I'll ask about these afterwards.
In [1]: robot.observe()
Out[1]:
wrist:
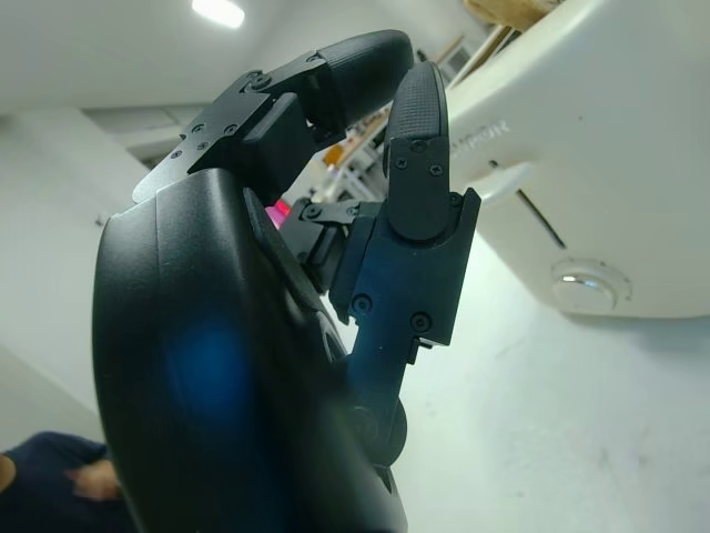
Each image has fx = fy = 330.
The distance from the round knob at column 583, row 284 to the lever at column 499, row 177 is 76 millimetres.
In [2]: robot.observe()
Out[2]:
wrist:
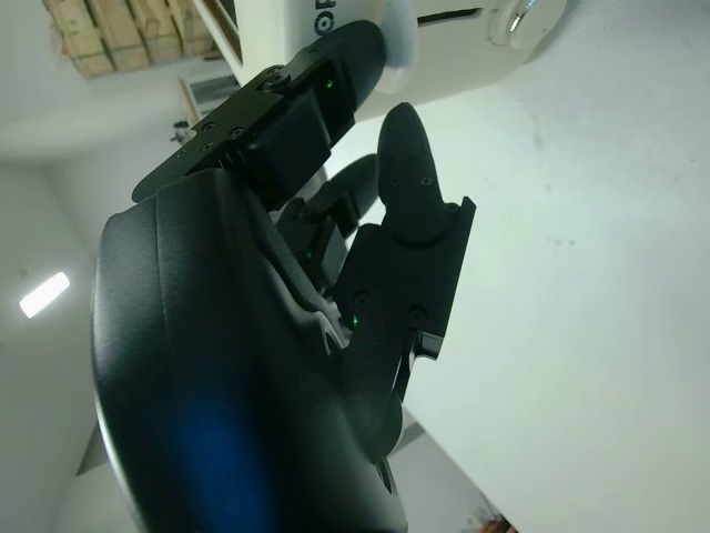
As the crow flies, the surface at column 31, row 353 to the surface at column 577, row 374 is 3284 millimetres.
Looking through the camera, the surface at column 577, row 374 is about 264 millimetres away.
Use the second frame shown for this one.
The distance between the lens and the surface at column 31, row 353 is 2343 millimetres.
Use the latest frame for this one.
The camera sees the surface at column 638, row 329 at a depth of 207 millimetres.
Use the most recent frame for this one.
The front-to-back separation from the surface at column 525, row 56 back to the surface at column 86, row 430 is 2304 millimetres.
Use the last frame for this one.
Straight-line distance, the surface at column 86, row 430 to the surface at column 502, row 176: 3377 millimetres.
